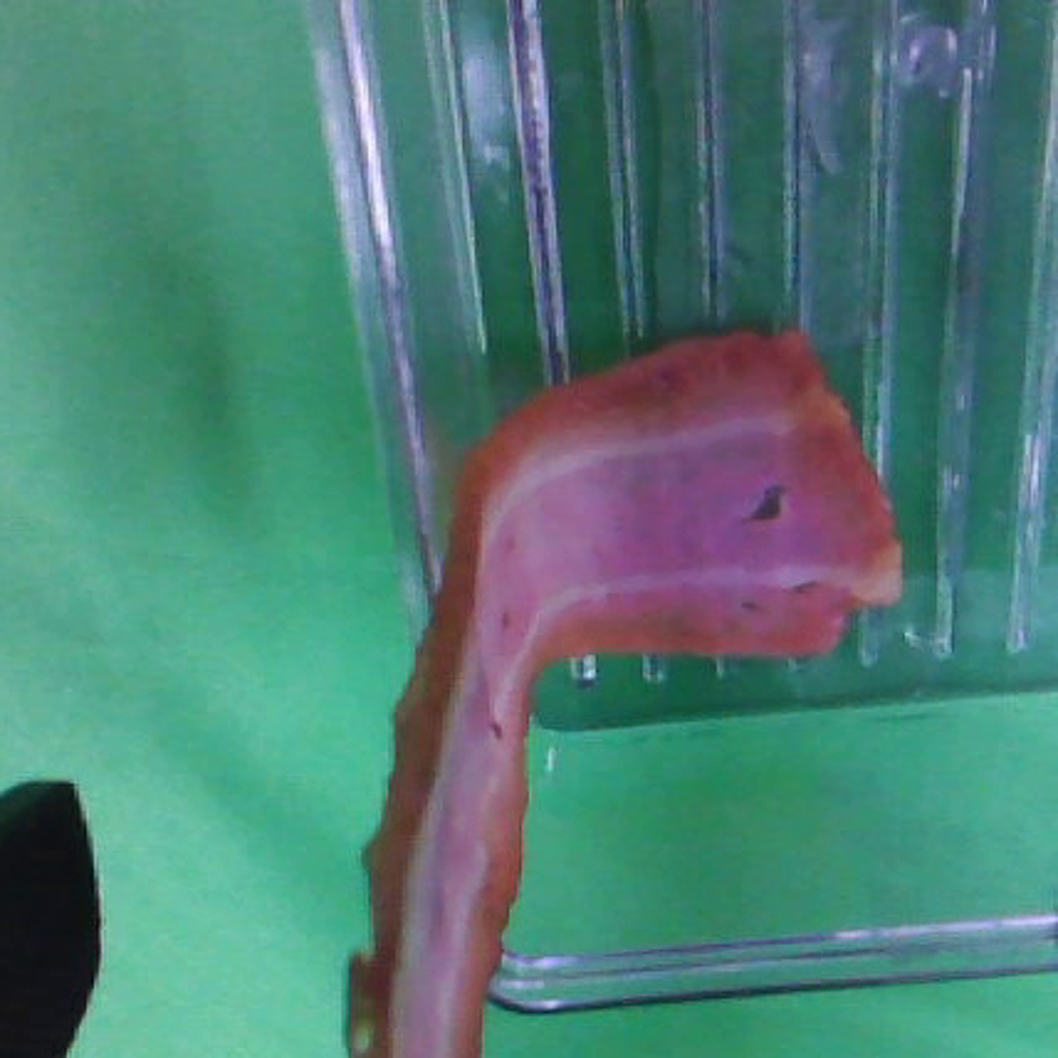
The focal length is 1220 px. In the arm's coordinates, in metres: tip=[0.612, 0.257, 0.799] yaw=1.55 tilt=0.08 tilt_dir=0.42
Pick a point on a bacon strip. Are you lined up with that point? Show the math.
Bacon strip: pixel (685, 500)
Where the gripper would land: (559, 599)
Error right in the image ≈ 0.018 m
Error up in the image ≈ 0.012 m
Image right, in the arm's axes = (cos(yaw), sin(yaw)) = (cos(1.55), sin(1.55)) = (0.021, 1.000)
Image up, in the arm's axes = (-sin(yaw), cos(yaw)) = (-1.000, 0.021)
Move = error right · image right + error up · image up = 0.018 · (0.021, 1.000) + 0.012 · (-1.000, 0.021) = (-0.012, 0.018) m
New position = tip + move = (0.612, 0.257) + (-0.012, 0.018) = (0.600, 0.275) m
Length of the move = √((-0.012)² + 0.018²) = 0.022 m
Lined up (within 0.02 m)? 0.022 ≥ 0.02, so no
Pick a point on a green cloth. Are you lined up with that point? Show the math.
Green cloth: pixel (92, 532)
Where the gripper would land: (559, 599)
Error right in the image ≈ -0.066 m
Error up in the image ≈ 0.006 m
Image right, in the arm's axes = (cos(yaw), sin(yaw)) = (cos(1.55), sin(1.55)) = (0.021, 1.000)
Image up, in the arm's axes = (-sin(yaw), cos(yaw)) = (-1.000, 0.021)
Move = error right · image right + error up · image up = -0.066 · (0.021, 1.000) + 0.006 · (-1.000, 0.021) = (-0.007, -0.066) m
New position = tip + move = (0.612, 0.257) + (-0.007, -0.066) = (0.605, 0.191) m
Length of the move = √((-0.007)² + (-0.066)²) = 0.066 m
Lined up (within 0.02 m)? 0.066 ≥ 0.02, so no
